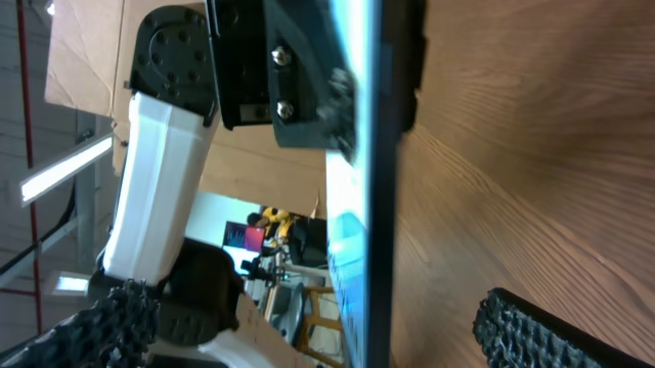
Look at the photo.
deeper object, point (17, 72) vs point (576, 129) ... Point (17, 72).
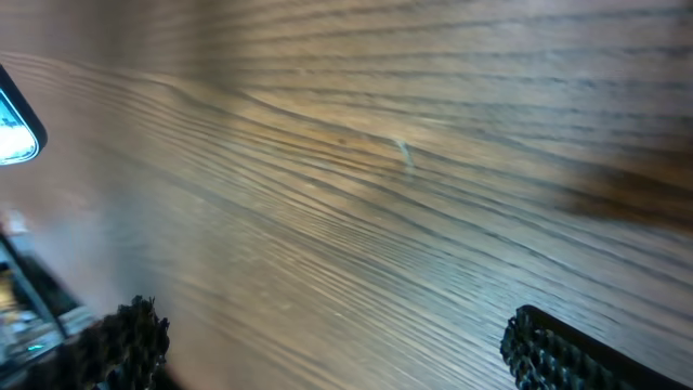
deeper object, point (171, 46) vs point (659, 246) ... Point (171, 46).
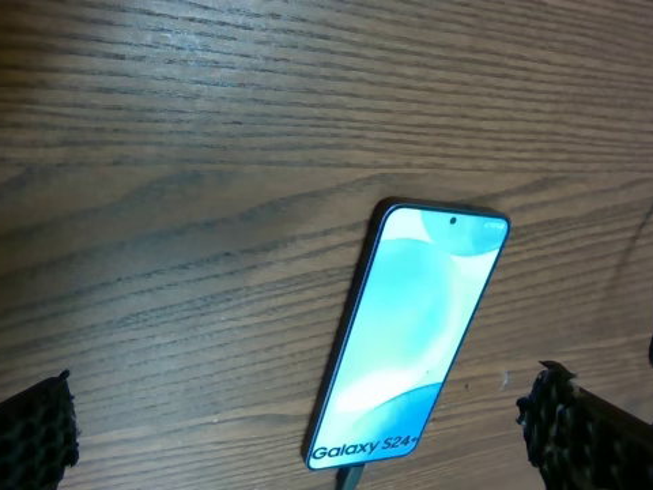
deeper object, point (497, 166) vs point (532, 376) ... Point (532, 376).
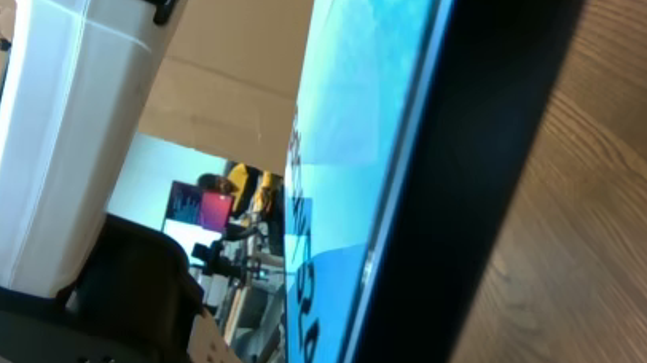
deeper object, point (137, 175) vs point (550, 188) ... Point (137, 175).
